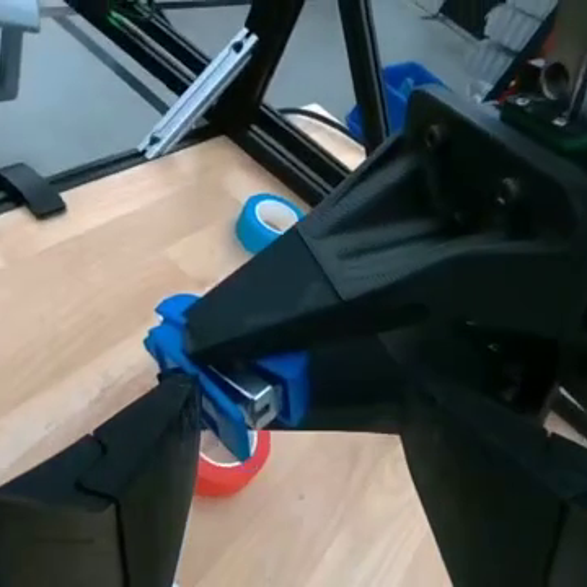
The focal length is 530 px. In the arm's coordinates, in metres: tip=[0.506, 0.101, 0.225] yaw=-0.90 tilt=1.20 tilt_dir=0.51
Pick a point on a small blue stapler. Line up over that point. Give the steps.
Small blue stapler: pixel (220, 383)
Going straight down, the gripper lands at: (298, 386)
Gap right in the image ≈ -0.016 m
Gap up in the image ≈ -0.001 m
Image right, in the arm's axes = (cos(yaw), sin(yaw)) = (cos(-0.90), sin(-0.90)) = (0.622, -0.783)
Image up, in the arm's axes = (-sin(yaw), cos(yaw)) = (0.783, 0.622)
Move = gap right × image right + gap up × image up = -0.016 × (0.622, -0.783) + (-0.001) × (0.783, 0.622) = (-0.011, 0.012) m
New position = tip + move = (0.506, 0.101) + (-0.011, 0.012) = (0.495, 0.113) m
Length of the move = √((-0.011)² + 0.012²) = 0.016 m
Lined up before the move (within 0.02 m)? 0.016 < 0.02, so yes
